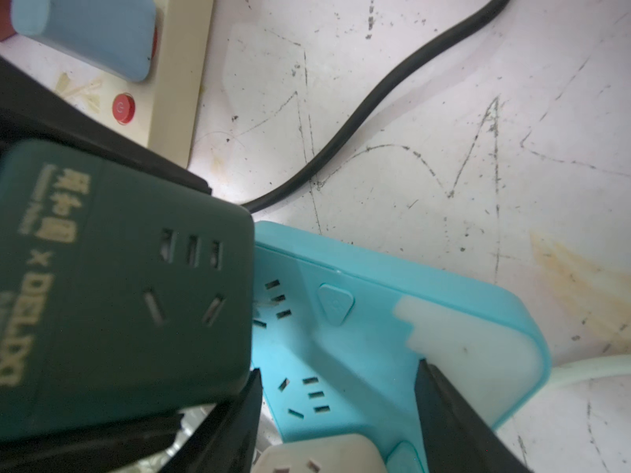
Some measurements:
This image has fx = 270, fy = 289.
The teal socket strip at (372, 328) is how far from the camera?
3.7 inches, roughly.
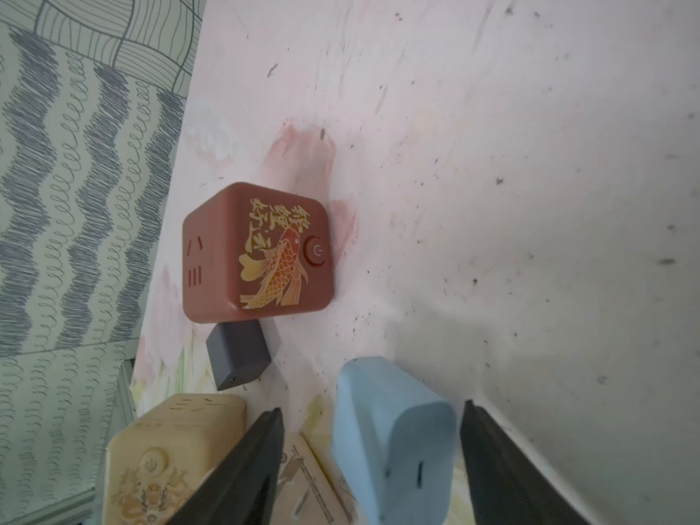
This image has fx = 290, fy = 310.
The cream cube socket at (176, 444) is how far from the camera?
6.8 inches, roughly.
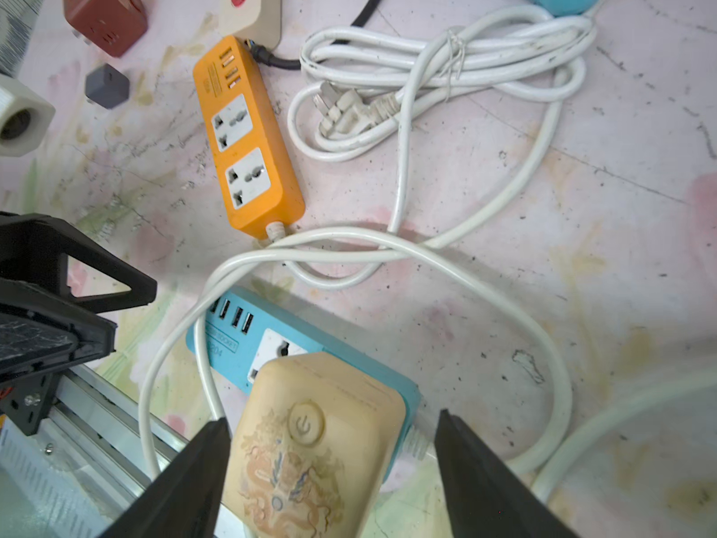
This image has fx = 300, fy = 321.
The rounded beige cube plug at (308, 447) is how far from the camera?
4.2 inches, roughly.
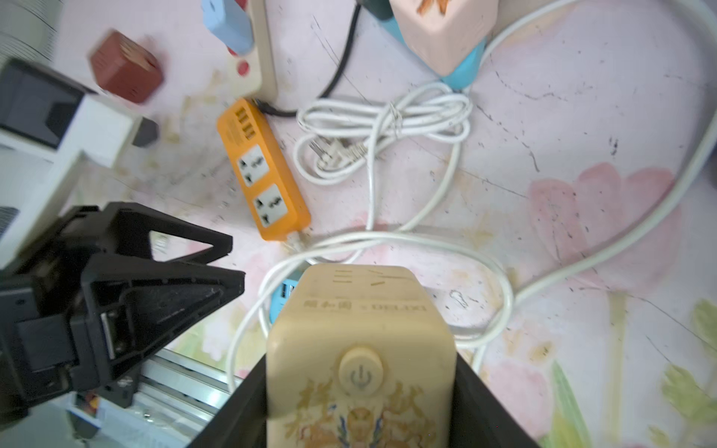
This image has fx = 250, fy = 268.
The plug at (344, 155) is how far from the camera?
10.1 inches, roughly.
